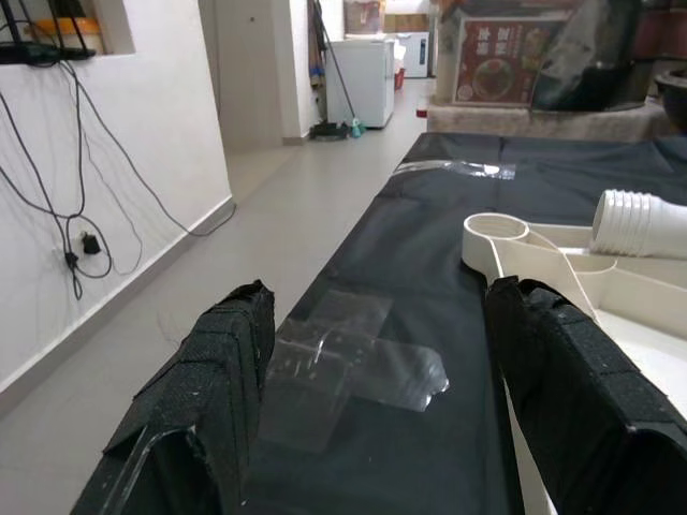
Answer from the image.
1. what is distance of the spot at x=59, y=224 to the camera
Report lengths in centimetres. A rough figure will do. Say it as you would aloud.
One hundred thirty-one centimetres.
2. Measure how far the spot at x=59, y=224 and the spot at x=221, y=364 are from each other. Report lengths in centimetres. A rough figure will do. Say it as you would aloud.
One hundred fifty centimetres.
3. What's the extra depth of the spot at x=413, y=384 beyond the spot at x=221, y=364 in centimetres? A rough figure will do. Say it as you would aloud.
Twenty centimetres.
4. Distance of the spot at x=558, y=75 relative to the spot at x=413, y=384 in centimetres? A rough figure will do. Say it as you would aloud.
Ninety-nine centimetres.
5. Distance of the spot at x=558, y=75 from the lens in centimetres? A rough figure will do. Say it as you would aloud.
One hundred centimetres.
